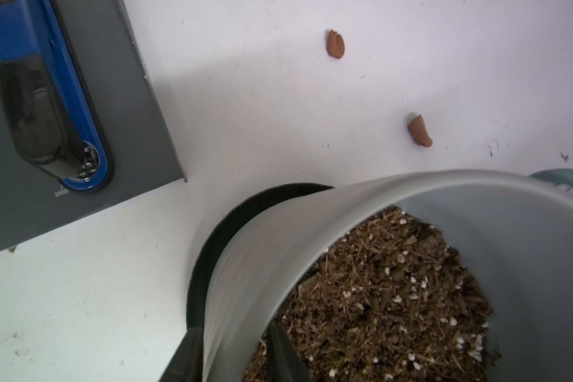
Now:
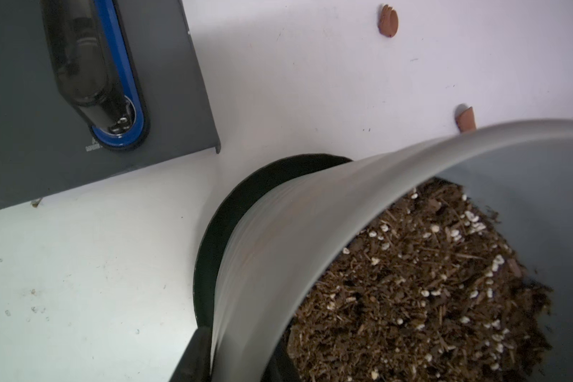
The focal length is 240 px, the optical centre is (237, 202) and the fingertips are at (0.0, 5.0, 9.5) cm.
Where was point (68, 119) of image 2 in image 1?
[31, 172]
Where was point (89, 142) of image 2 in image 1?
[56, 188]
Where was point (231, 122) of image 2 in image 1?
[197, 152]
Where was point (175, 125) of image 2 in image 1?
[139, 164]
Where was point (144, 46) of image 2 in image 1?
[104, 93]
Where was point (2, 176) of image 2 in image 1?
out of view
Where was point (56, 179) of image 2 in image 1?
[27, 226]
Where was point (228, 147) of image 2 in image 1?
[196, 175]
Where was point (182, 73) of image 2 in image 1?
[143, 115]
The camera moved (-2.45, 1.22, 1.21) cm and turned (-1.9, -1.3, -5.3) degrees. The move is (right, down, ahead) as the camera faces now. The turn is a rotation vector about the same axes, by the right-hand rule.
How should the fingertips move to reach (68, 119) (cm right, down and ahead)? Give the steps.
In image 1: (31, 172)
Lens distortion: small, but non-square pixels can throw off triangulation
Depth ≈ 17.5 cm
Right of the camera ≈ -12.3 cm
Down from the camera ≈ -5.7 cm
Offset = (right, down, depth) − fingertips = (-12.3, -5.7, 17.5) − (0.0, 5.0, 9.5) = (-12.3, -10.7, 8.0) cm
Between the fingers? no
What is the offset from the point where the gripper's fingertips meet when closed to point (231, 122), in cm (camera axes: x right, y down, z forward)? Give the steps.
In image 1: (197, 152)
Lens distortion: small
Without the rotation = (197, 152) rotated by (1.9, 1.3, 5.3) degrees = (207, 141)
Shift in x = 207 − 231 = -24 px
Pixels from centre = 207 − 237 = -30 px
Depth = (focal length × move right − pixels from centre × move ahead) ÷ shift = (240 × (-2.45) − (-30) × 1.21) ÷ (-24) = (-588 − (-36.3)) ÷ (-24) = -551.7 ÷ (-24) = 23.0 cm
Right of the camera ≈ -0.6 cm
Down from the camera ≈ -7.1 cm
Offset = (right, down, depth) − fingertips = (-0.6, -7.1, 23.0) − (0.0, 5.0, 9.5) = (-0.6, -12.1, 13.5) cm
Between the fingers? no
